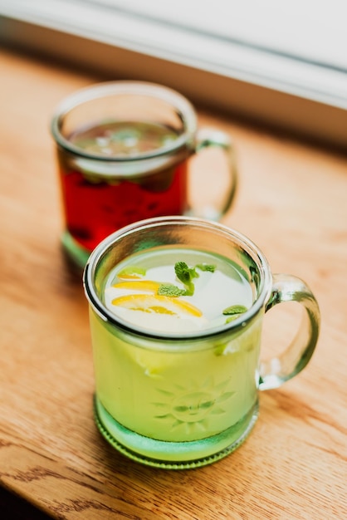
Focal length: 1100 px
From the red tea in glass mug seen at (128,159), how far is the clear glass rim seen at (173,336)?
15.2 cm
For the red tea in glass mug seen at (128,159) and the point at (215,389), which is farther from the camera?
The red tea in glass mug seen at (128,159)
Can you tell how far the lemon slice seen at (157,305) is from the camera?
50.8 cm
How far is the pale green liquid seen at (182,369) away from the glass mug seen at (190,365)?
0.4 cm
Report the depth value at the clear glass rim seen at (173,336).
47.3 cm
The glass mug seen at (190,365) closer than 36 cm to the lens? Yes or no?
No
